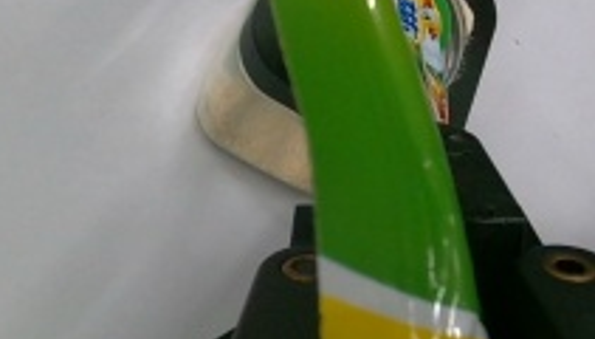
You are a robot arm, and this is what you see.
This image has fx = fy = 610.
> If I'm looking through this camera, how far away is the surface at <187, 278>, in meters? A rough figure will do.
~0.23 m
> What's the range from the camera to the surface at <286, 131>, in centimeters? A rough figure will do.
~21 cm
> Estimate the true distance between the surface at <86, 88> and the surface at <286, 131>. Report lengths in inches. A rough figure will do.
~3 in
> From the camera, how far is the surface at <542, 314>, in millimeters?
~67 mm
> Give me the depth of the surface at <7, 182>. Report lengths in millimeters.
~214 mm
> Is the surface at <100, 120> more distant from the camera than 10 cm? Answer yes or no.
Yes
